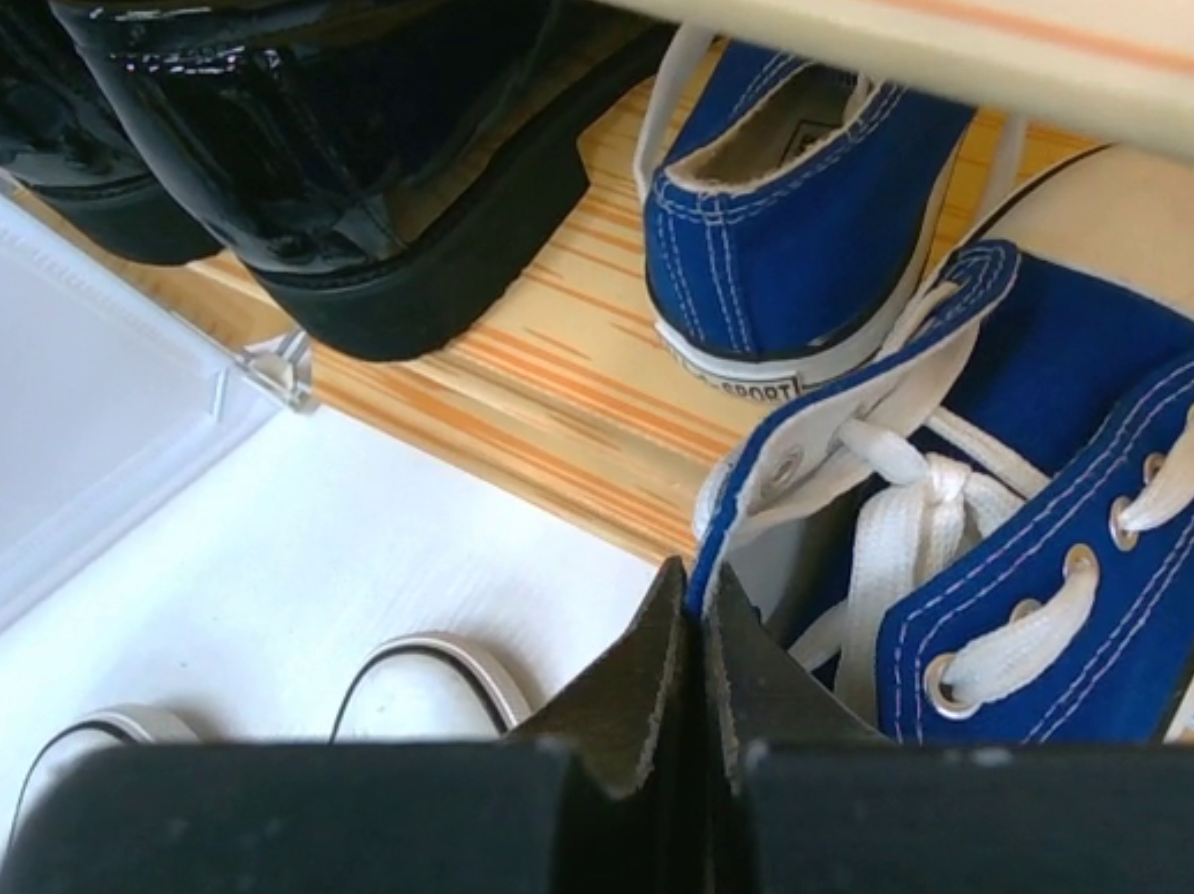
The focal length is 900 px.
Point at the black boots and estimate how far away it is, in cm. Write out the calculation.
Position in the image: (346, 109)
Endpoints: (89, 72), (573, 207)
Size in pixels = √((573 - 89)² + (207 - 72)²) = 502 px
Physical size ≈ 11.9 cm
Distance from the camera = focal length · physical size / size in pixels = 900 · 11.9 / 502 = 21.3 cm
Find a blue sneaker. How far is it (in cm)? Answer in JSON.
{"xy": [1082, 503], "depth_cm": 15.2}
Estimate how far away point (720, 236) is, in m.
0.17
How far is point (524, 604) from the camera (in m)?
0.39
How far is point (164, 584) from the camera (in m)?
0.42
